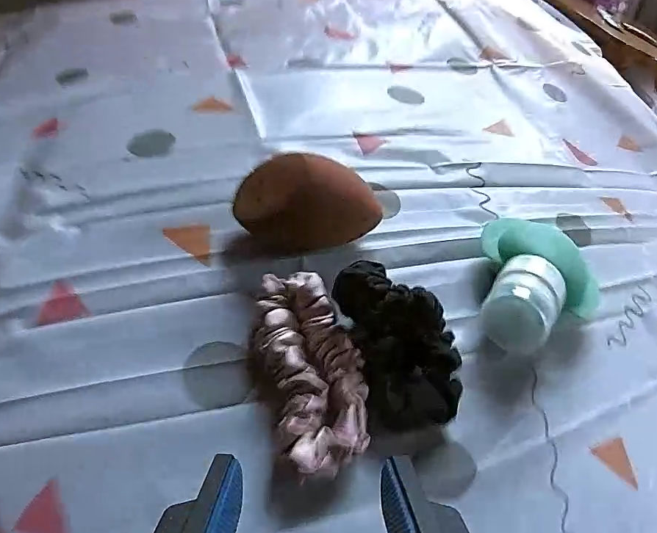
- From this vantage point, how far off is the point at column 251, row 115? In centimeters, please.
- 30.3 cm.
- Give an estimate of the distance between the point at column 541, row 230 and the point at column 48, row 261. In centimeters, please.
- 25.7 cm.
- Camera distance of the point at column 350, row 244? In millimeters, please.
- 234 mm.
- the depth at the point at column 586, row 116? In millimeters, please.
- 387 mm.
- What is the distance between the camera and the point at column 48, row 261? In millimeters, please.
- 201 mm.
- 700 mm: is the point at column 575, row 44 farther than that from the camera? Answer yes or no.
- No.
